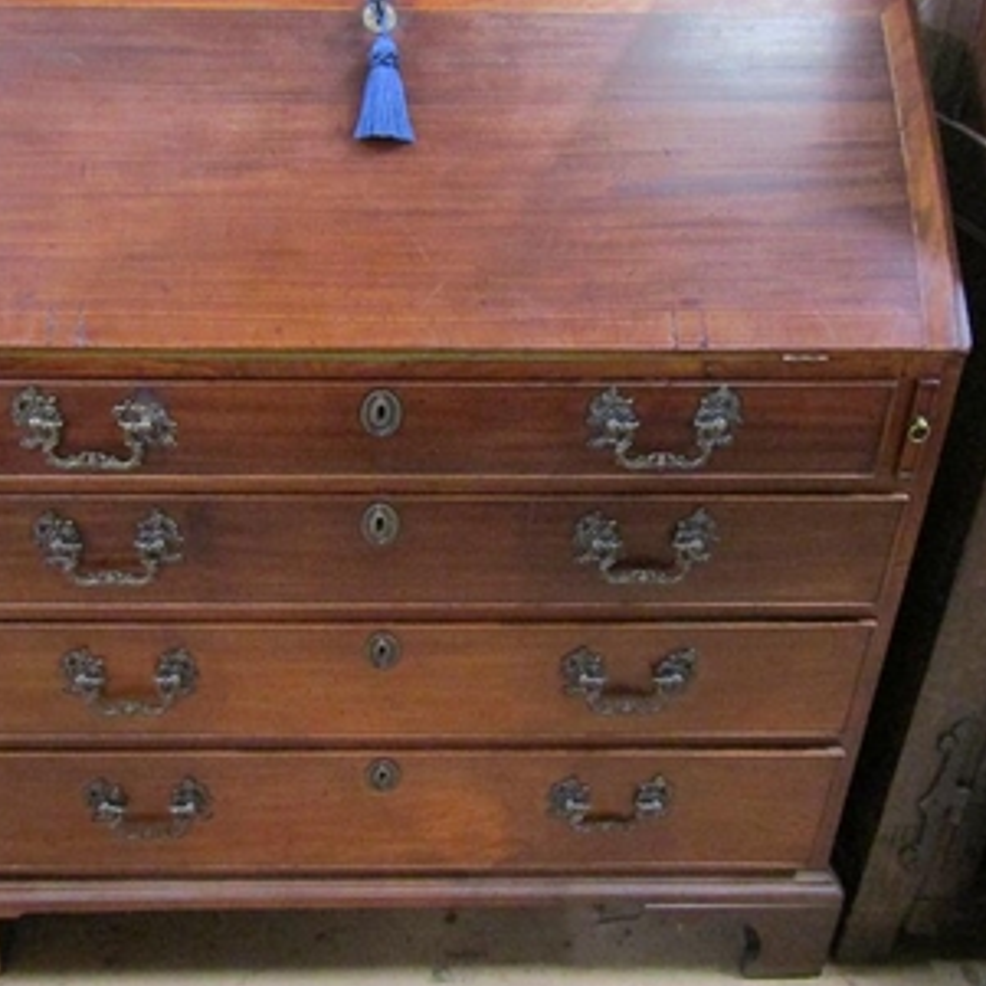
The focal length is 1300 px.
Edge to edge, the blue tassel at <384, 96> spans 3.5 cm.
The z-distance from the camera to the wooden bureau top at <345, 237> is 104.9 cm.
